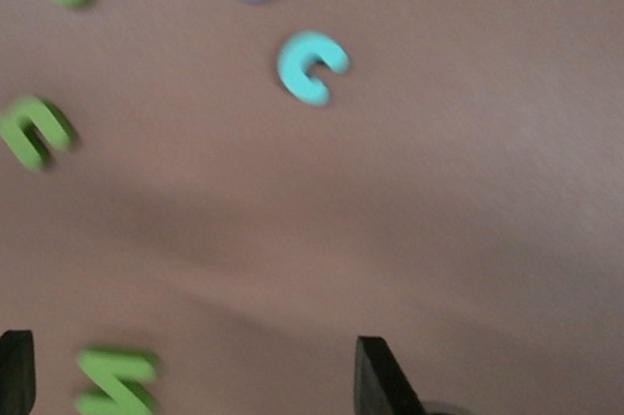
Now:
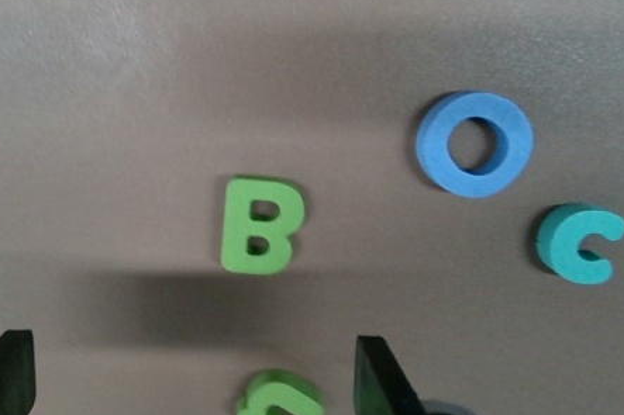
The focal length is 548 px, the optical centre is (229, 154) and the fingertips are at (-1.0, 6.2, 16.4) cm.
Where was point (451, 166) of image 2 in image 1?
out of view
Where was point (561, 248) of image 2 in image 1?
[294, 69]
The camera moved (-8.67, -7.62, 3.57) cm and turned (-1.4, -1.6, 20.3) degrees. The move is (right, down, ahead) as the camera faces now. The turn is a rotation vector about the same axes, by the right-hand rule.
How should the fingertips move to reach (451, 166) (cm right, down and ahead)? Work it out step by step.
Match in image 1: out of view, so can't triangulate
Estimated depth ≈ 16.7 cm
Right of the camera = (x − centre x) × depth ÷ focal length = (451 − 229) × 16.7 ÷ 548 = 6.8 cm
Down from the camera = (y − centre y) × depth ÷ focal length = (166 − 154) × 16.7 ÷ 548 = 0.4 cm
Offset = (right, down, depth) − fingertips = (6.8, 0.4, 16.7) − (-1.0, 6.2, 16.4) = (7.8, -5.8, 0.3) cm
Is that point where the fingertips would close? no
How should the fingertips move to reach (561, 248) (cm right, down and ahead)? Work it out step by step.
Match in image 1: (294, 69)
Lens distortion: small
Without the rotation = (294, 69) rotated by (1.4, 1.6, -20.3) degrees = (273, 35)
Parallax in x = 273 − 561 = -288 px
Pixels from centre = 273 − 229 = 44 px
Depth = (focal length × move right − pixels from centre × move ahead) ÷ parallax = (548 × (-8.67) − 44 × 3.57) ÷ (-288) = (-4751.16 − 157.08) ÷ (-288) = -4908.24 ÷ (-288) = 17.0 cm
Right of the camera = (x − centre x) × depth ÷ focal length = (561 − 229) × 17.0 ÷ 548 = 10.3 cm
Down from the camera = (y − centre y) × depth ÷ focal length = (248 − 154) × 17.0 ÷ 548 = 2.9 cm
Offset = (right, down, depth) − fingertips = (10.3, 2.9, 17.0) − (-1.0, 6.2, 16.4) = (11.3, -3.3, 0.6) cm
Is that point where the fingertips would close? no
